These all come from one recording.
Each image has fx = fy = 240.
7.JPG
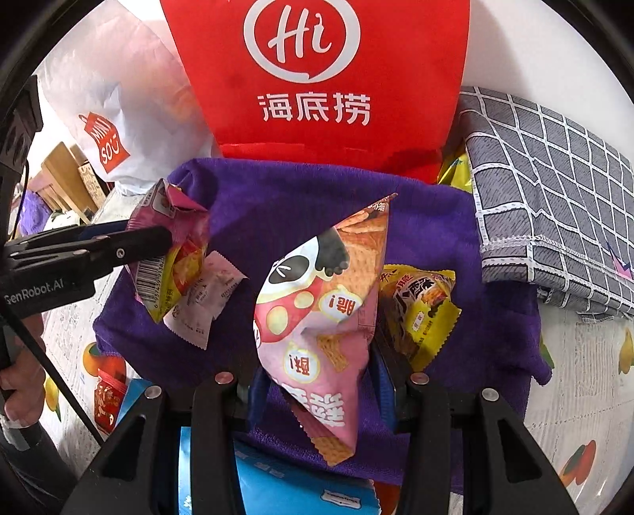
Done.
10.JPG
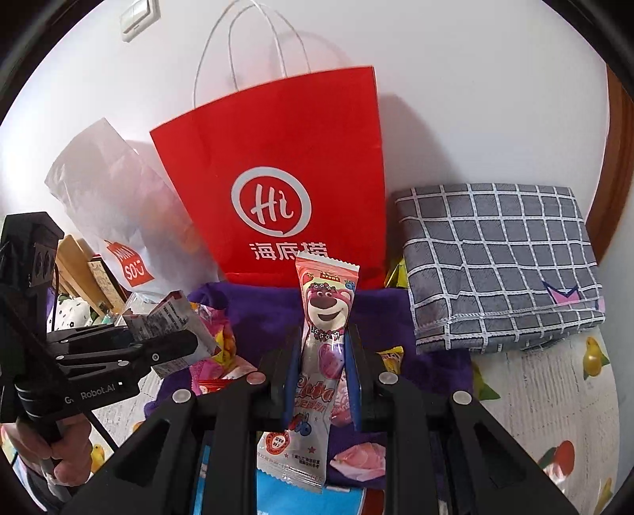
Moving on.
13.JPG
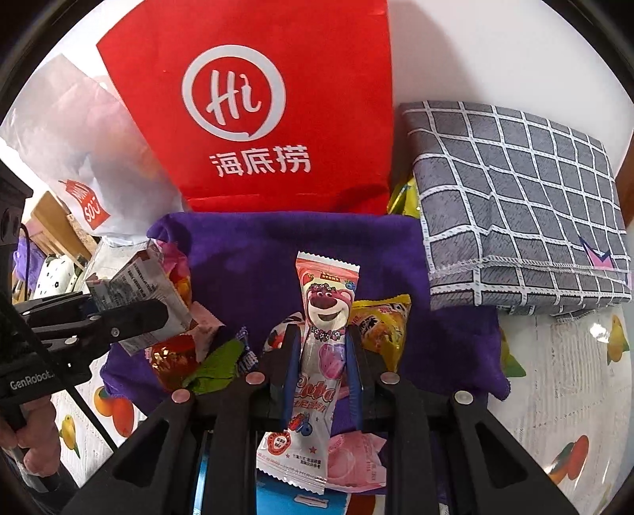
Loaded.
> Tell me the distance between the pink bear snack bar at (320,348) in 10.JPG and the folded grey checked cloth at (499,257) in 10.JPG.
10.7 in
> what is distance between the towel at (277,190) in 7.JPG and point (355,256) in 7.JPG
Best guess: 6.5 in.
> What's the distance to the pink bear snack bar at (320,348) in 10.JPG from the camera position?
4.2 in or so.
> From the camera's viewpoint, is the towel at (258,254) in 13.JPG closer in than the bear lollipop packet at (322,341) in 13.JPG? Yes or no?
no
